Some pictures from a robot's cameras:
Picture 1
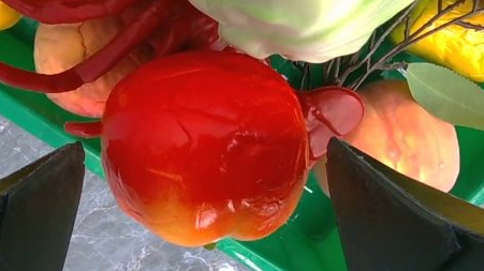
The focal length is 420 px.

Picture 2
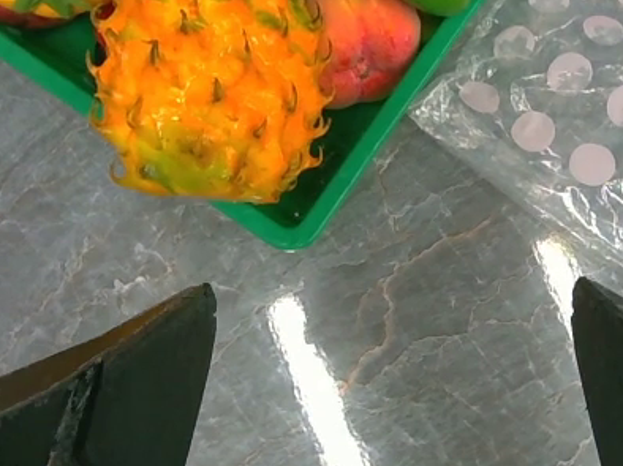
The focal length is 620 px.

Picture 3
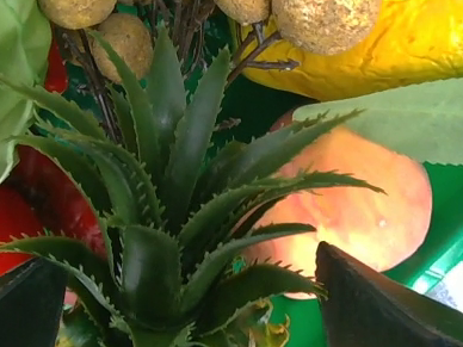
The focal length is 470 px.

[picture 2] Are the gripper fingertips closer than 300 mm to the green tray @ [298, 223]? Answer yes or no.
yes
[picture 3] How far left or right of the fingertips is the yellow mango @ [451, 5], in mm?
Something like 70 mm right.
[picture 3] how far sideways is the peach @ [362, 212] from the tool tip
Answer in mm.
Probably 58 mm right.
